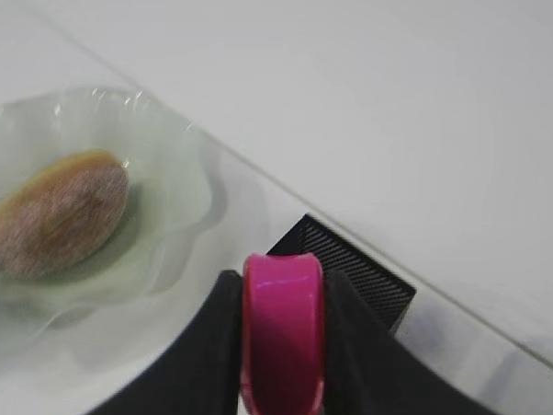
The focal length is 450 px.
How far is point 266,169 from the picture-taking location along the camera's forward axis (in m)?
0.415

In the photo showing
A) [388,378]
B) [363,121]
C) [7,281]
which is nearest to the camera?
[388,378]

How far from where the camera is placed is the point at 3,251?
31.1 centimetres

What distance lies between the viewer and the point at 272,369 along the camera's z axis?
0.338 ft

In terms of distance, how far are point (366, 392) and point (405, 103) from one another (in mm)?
444

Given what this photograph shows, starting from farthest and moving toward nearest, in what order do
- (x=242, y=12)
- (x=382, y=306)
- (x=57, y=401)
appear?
(x=242, y=12) → (x=57, y=401) → (x=382, y=306)

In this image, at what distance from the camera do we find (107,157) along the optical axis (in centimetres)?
35.5

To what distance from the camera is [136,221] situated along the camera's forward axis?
378mm

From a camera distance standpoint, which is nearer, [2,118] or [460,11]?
[2,118]

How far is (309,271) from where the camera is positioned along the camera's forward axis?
0.344ft

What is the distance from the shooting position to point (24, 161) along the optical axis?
391mm

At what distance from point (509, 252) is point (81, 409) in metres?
0.329

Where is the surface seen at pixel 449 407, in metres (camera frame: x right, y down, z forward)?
(0.024, 0.028, 0.064)

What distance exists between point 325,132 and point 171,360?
0.387 metres

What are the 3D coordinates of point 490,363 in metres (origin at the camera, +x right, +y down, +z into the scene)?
(0.144, 0.104, 0.307)

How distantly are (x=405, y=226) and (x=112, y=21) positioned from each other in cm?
43.9

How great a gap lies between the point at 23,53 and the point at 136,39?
0.126 m

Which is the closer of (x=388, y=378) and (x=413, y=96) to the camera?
(x=388, y=378)

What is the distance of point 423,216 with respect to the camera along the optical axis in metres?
0.383

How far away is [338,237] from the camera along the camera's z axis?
0.245 m

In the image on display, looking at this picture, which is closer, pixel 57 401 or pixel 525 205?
pixel 57 401

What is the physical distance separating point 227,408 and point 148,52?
512mm

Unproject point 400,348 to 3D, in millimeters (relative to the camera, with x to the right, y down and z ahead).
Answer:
(22, 25, 82)
